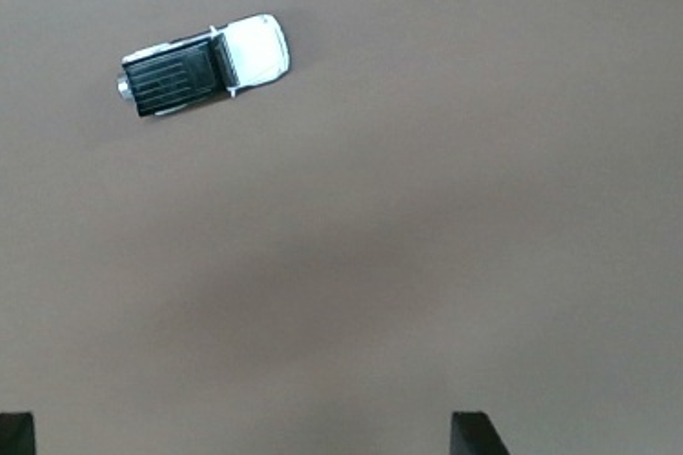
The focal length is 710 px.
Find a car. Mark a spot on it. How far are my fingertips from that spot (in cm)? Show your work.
Where the fingertips would meet: pixel (245, 427), depth ≈ 16.4 cm
Car: pixel (172, 75), depth ≈ 53.8 cm
Forward = object depth - fingertip depth = 53.8 - 16.4 = 37.4 cm
Right of the fingertips ≈ -7.9 cm
Down from the fingertips ≈ -12.7 cm
Distance = √(forward² + right² + down²) = √(37.4² + (-7.9)² + (-12.7)²) = 40.3 cm
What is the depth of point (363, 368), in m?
0.631
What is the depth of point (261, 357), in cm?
62.6
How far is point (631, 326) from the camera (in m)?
0.628
